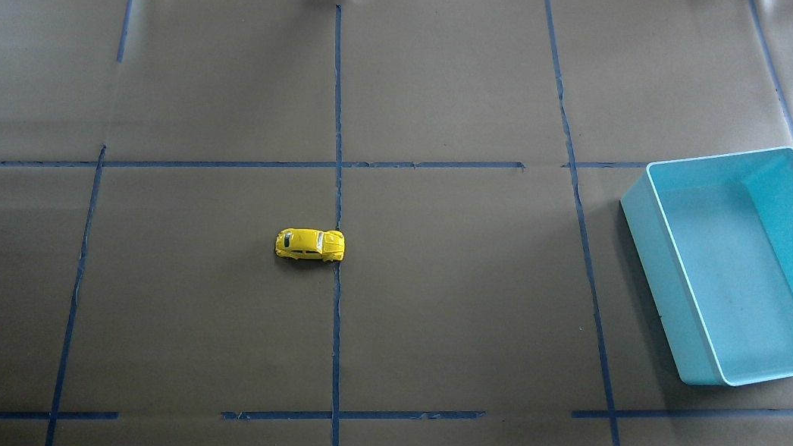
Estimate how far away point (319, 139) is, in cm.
91.5
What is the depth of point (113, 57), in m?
0.975
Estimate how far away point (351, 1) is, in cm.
102.1
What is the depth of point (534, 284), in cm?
82.5
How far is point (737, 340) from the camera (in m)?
0.794
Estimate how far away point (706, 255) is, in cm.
83.7
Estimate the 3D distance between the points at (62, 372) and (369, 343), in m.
0.450
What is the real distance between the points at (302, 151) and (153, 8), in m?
0.419
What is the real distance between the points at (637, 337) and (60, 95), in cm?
103.5
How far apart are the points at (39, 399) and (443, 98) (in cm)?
79.6
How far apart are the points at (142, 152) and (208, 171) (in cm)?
11.9
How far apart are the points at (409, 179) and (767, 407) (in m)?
0.622
